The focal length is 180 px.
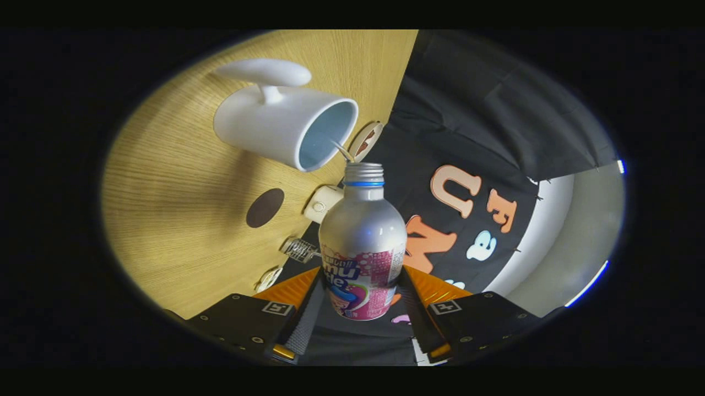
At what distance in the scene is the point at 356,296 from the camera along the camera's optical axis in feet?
0.382

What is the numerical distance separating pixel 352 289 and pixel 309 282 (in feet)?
0.105

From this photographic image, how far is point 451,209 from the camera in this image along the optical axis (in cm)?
70.7

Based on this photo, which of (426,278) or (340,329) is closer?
(426,278)

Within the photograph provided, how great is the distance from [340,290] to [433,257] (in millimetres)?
718

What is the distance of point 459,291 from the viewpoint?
0.085 metres

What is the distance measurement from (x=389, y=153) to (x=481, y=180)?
1.529ft

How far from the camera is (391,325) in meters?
0.664

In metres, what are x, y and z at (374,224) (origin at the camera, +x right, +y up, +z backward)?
(0.010, -0.016, -0.108)

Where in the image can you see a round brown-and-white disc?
[366, 140]

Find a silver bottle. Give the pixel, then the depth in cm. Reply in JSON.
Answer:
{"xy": [362, 231], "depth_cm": 10.6}

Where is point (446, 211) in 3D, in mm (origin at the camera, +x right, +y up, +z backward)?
(389, -52, -710)

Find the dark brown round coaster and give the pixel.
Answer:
(265, 207)

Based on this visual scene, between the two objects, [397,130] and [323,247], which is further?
[397,130]

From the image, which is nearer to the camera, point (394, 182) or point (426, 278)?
point (426, 278)

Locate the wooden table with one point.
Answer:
(182, 181)

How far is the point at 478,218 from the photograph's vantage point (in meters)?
0.705

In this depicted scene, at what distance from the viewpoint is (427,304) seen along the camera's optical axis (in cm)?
7.7

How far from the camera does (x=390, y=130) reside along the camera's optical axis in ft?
2.383

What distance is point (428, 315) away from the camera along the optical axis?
0.066m

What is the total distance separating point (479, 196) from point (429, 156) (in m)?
0.325

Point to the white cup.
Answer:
(283, 124)
